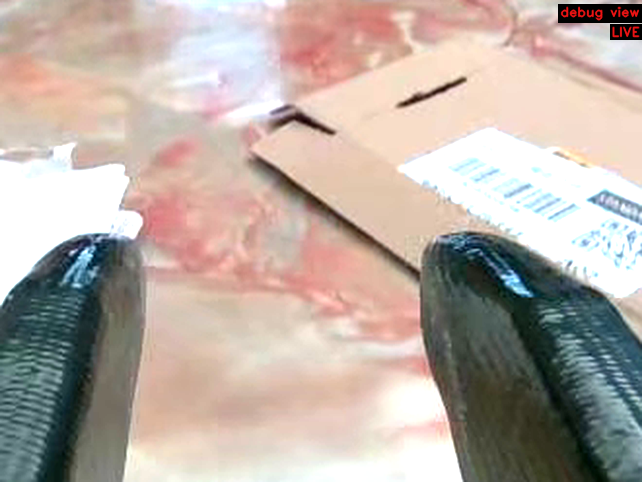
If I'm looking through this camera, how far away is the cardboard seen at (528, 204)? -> 0.296 m
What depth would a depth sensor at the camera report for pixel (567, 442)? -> 0.066 m
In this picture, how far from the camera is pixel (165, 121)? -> 0.396 m
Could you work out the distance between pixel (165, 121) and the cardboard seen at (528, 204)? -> 0.188 m
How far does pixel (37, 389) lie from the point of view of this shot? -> 0.062 m
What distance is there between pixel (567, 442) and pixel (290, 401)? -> 0.165 m
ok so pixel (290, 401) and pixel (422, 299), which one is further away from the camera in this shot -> pixel (290, 401)
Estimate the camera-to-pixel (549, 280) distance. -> 0.082 m
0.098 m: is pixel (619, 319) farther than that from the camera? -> no
